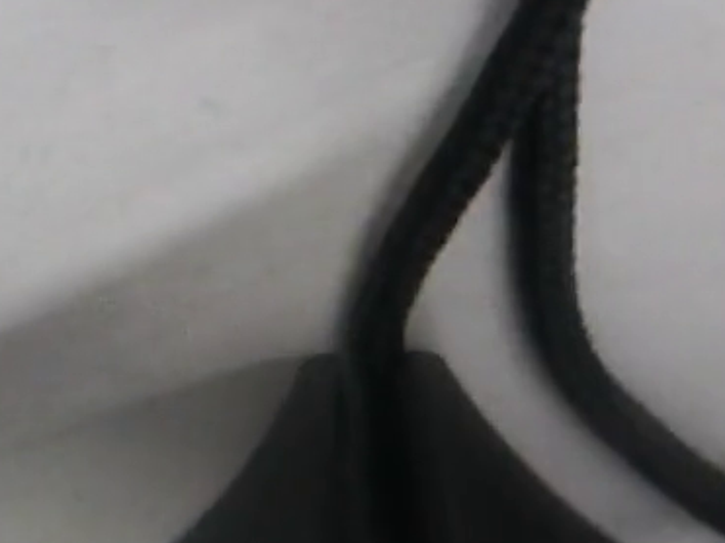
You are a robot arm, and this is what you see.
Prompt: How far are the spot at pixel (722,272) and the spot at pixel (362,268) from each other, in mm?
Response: ~45 mm

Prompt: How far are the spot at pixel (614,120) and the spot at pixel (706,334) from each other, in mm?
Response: ~32 mm

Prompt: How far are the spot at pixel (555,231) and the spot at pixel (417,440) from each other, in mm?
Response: ~33 mm

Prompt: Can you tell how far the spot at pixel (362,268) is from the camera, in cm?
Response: 11.7 cm, roughly.

